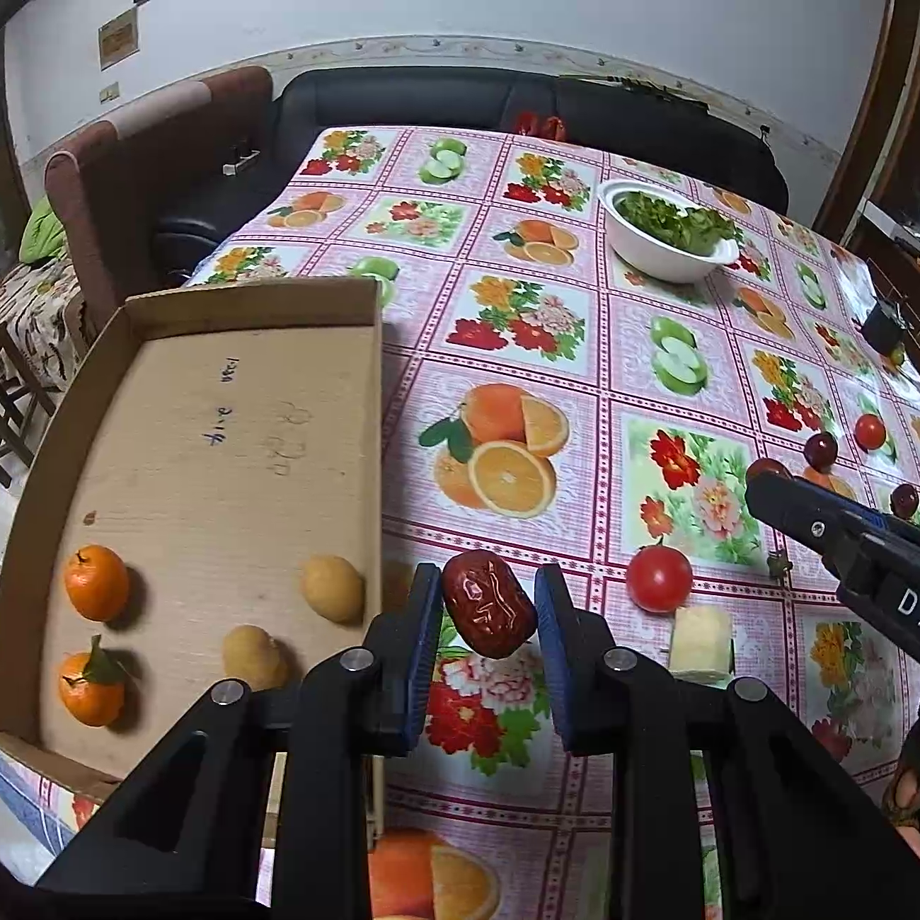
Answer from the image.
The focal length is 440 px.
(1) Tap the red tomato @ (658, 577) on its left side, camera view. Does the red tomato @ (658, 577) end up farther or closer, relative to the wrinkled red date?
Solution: farther
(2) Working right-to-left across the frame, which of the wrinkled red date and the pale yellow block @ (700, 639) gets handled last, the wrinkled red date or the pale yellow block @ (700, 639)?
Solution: the wrinkled red date
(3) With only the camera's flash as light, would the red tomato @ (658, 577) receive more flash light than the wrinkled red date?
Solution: no
